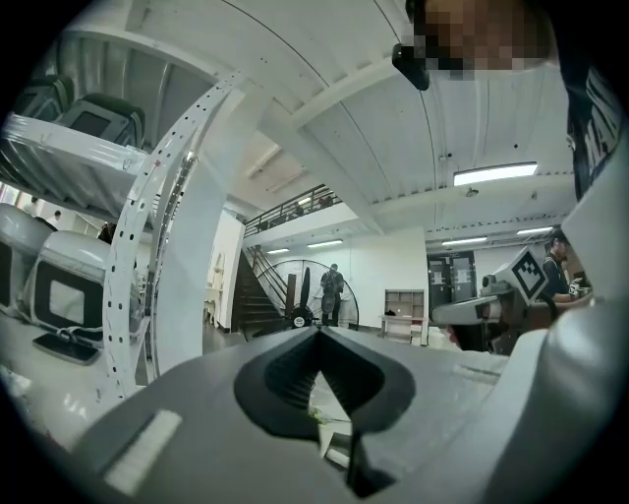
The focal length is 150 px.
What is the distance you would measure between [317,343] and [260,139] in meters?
5.852

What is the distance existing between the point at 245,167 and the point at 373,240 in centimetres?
570.2

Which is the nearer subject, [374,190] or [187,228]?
[187,228]

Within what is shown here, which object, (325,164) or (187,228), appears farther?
(325,164)

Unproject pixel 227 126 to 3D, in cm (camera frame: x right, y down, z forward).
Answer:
(-55.3, -79.8, 67.8)

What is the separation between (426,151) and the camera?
132.6 centimetres

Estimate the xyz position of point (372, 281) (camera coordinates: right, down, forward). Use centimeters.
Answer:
(138.3, 66.6, 342.8)

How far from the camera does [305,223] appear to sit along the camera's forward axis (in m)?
3.510

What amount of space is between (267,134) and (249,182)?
17.886 ft

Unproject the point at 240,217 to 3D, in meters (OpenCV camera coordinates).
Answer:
(-3.393, -1.643, 6.151)

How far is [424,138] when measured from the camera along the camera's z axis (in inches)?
46.38

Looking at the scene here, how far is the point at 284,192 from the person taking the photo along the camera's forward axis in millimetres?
6073

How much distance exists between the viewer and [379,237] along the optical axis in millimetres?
3566

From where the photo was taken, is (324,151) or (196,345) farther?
(324,151)

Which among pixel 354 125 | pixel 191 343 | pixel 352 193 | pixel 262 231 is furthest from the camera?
pixel 262 231

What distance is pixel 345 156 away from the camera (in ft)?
5.394

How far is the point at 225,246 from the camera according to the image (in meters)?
2.770

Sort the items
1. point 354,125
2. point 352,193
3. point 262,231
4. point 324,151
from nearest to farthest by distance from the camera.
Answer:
point 354,125 → point 324,151 → point 352,193 → point 262,231

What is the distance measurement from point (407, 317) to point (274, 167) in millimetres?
6419

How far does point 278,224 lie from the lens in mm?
4273

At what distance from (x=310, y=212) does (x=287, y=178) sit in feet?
10.300

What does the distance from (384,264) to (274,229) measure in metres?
3.123

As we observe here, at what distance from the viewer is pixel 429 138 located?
115.3 centimetres
